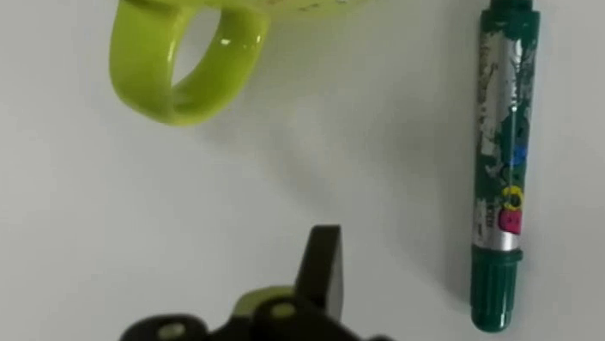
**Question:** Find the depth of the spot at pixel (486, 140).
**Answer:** approximately 21.0 cm

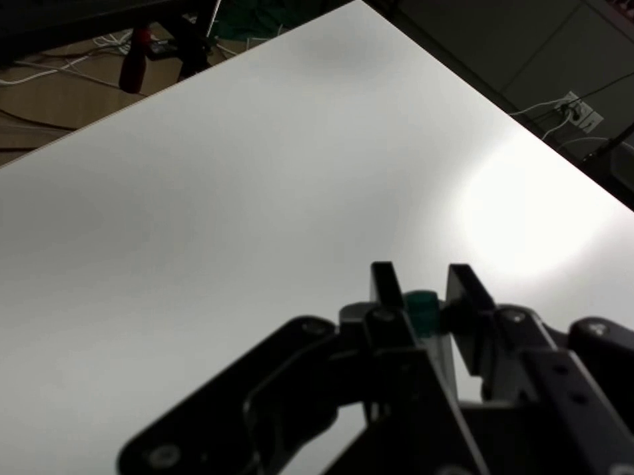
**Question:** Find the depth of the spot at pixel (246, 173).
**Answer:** approximately 44.3 cm

